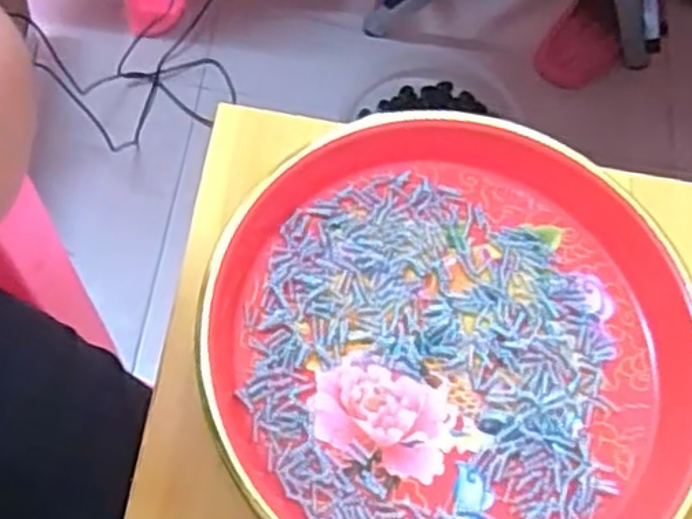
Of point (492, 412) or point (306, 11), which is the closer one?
point (492, 412)

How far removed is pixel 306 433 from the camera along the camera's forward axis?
0.364 meters

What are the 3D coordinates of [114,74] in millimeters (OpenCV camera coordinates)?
(-290, -231, 994)

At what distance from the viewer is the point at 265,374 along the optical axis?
1.208 ft

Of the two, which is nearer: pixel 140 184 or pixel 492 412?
pixel 492 412

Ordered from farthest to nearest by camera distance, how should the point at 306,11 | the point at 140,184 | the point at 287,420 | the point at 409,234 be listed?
the point at 306,11
the point at 140,184
the point at 409,234
the point at 287,420

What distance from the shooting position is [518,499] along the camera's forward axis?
36.7 cm

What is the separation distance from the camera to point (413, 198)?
415mm

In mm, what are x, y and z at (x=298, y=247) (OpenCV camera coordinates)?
(-24, -6, 395)

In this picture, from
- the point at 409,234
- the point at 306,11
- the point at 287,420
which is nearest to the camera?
the point at 287,420

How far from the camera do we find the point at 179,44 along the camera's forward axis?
1.027 meters

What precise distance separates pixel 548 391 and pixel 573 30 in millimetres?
883

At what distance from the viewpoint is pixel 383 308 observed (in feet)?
1.278

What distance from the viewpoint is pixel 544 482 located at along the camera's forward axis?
1.216 ft

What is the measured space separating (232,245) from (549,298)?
15.4cm

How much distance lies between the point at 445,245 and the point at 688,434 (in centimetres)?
13.9

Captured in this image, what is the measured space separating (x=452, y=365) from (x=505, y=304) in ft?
0.137

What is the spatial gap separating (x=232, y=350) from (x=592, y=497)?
0.170 m

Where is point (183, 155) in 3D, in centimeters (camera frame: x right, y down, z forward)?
(-20.1, -12.8, 98.9)

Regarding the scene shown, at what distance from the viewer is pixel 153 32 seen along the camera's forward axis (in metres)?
1.073

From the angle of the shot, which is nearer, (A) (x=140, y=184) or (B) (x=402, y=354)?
(B) (x=402, y=354)

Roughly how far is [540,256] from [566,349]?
1.87 inches

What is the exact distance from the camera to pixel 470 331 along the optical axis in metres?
0.392
